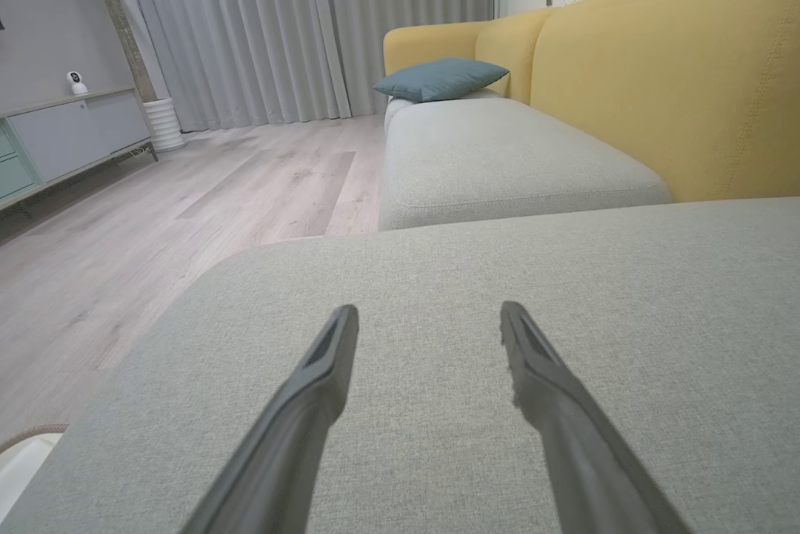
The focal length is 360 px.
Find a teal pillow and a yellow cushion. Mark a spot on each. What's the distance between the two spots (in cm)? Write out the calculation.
Teal pillow: pixel (445, 78), depth ≈ 157.4 cm
Yellow cushion: pixel (507, 35), depth ≈ 172.5 cm
Gap across the image ≈ 43.4 cm
Depth gap = 172.5 − 157.4 = 15.1 cm
Total distance = √(gap across the image² + depth gap²) = √(43.4² + 15.1²) = 46.0 cm
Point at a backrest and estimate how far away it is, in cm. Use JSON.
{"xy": [741, 91], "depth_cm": 56.0}
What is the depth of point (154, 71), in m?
3.097
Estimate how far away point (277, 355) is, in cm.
29.9
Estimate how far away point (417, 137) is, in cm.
97.6
